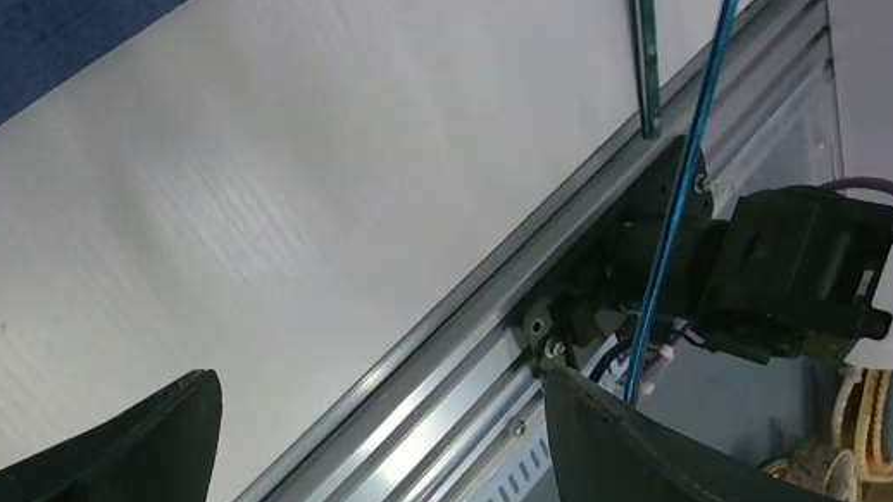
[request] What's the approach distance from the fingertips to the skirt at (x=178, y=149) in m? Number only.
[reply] no skirt visible
[request] At which pixel can you see a rail, and how far away, in m?
[reply] (x=387, y=458), 0.359 m
